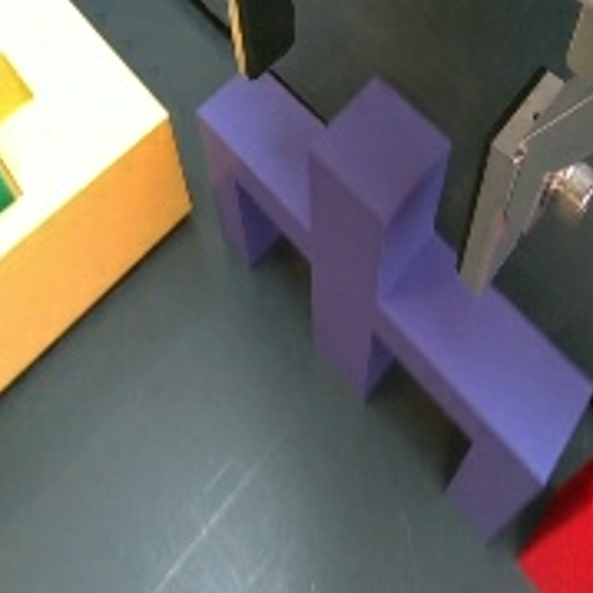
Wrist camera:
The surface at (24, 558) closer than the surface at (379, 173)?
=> nope
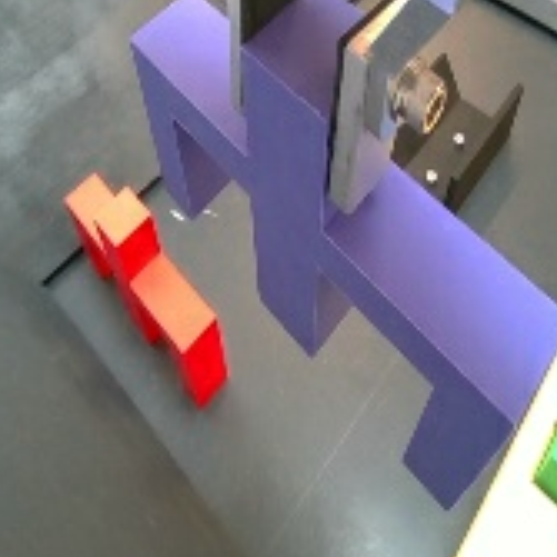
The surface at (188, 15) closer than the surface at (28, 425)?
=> yep
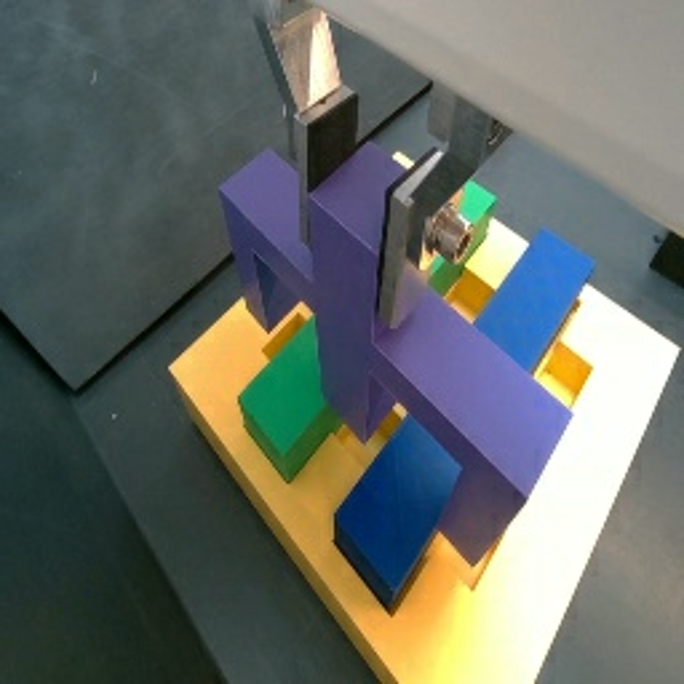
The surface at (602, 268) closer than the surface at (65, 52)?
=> nope
